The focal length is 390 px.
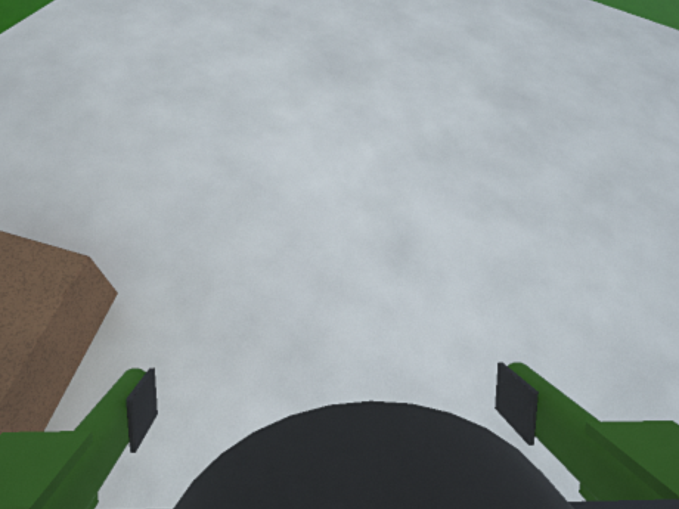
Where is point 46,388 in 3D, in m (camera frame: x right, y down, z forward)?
(-0.118, 0.054, 0.146)

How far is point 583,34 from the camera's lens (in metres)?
0.39

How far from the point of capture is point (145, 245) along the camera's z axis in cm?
20.0

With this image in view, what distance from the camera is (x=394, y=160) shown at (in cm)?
26.5

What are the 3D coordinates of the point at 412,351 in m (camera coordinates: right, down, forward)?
(0.035, 0.049, 0.205)

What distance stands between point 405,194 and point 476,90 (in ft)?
0.42

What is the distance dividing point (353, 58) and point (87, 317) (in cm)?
26.6

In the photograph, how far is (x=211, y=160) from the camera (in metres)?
0.23

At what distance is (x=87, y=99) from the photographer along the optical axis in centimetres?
23.8

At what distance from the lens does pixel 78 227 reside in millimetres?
196

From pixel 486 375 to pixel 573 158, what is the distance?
184 mm

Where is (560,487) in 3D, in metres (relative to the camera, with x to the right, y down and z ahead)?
(0.096, 0.103, 0.191)

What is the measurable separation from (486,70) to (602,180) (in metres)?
0.12

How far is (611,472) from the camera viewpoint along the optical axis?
3.20 inches

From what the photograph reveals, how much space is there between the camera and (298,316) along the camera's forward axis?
0.20 m

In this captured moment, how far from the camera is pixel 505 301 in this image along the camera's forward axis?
0.23 m
